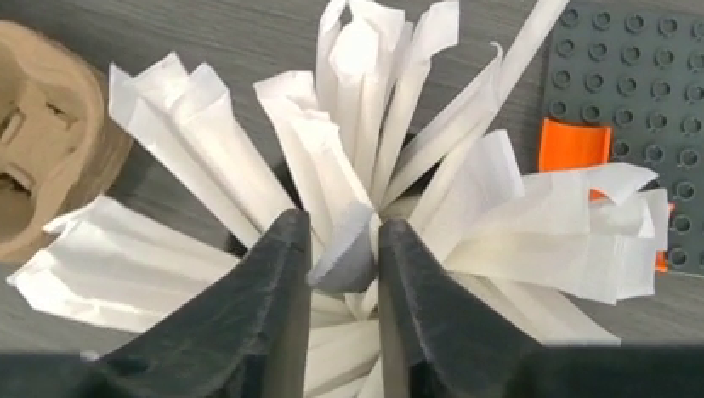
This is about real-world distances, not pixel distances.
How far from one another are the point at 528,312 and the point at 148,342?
118 millimetres

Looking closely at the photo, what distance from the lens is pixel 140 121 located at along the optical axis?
17.7 centimetres

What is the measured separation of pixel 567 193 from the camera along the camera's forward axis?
173mm

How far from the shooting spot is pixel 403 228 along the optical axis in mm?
136

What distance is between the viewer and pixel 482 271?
19.0 centimetres

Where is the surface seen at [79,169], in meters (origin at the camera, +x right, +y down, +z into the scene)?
(-0.126, -0.014, 0.341)

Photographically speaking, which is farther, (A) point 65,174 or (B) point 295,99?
(A) point 65,174

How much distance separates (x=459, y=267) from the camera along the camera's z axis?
195 mm

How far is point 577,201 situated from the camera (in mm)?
169

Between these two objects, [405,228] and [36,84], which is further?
[36,84]

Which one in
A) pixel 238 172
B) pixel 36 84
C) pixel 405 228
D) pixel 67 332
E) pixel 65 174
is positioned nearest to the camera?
pixel 405 228

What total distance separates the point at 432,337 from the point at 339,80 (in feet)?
0.349

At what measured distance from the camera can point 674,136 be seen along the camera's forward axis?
14.11 inches

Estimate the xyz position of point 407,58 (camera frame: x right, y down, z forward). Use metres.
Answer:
(0.014, -0.035, 0.183)

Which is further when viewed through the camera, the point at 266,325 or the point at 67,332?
the point at 67,332

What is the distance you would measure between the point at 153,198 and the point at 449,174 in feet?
0.837

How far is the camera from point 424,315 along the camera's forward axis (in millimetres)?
94

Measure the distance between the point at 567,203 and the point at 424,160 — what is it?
0.044 metres

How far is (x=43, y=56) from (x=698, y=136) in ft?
1.048

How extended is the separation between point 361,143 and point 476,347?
0.111 metres

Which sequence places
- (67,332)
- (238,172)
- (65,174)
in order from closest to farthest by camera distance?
1. (238,172)
2. (65,174)
3. (67,332)

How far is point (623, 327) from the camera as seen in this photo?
1.205ft

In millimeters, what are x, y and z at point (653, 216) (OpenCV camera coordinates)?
(69, 4, 167)
